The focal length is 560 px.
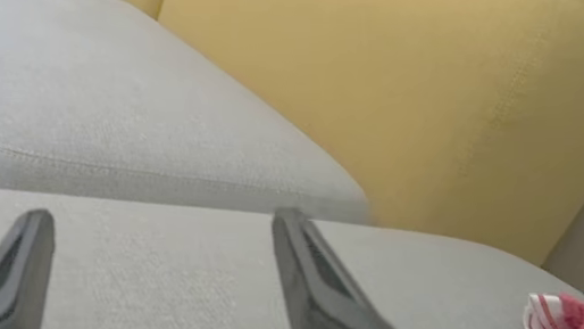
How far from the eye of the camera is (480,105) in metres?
0.776

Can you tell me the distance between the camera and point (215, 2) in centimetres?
134.7

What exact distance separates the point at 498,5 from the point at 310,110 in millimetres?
328

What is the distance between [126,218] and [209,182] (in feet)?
0.807

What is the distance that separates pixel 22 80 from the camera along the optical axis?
0.591m

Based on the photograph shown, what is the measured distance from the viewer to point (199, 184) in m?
0.603

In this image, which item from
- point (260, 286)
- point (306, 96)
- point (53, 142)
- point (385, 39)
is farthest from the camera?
point (306, 96)

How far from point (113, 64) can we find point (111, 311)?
55.3 cm

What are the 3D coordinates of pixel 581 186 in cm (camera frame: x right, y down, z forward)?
(40.2, 3.2, 89.8)

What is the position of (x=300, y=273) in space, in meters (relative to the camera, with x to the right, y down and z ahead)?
(0.001, 0.018, 0.093)

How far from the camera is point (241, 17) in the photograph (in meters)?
1.240

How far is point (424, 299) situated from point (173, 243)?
0.620ft

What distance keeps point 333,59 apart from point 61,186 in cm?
58.8

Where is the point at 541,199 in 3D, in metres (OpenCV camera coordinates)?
(0.339, 0.050, 0.868)

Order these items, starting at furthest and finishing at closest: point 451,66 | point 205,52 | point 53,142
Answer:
point 205,52 > point 451,66 > point 53,142

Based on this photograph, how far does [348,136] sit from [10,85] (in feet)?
1.731

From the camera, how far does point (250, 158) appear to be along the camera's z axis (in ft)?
2.223

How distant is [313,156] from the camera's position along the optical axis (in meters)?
0.791

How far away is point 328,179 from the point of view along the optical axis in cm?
75.9

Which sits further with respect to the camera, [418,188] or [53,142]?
[418,188]

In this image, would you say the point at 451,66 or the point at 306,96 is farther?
the point at 306,96

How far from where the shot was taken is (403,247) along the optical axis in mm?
544

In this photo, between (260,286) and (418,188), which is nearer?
(260,286)
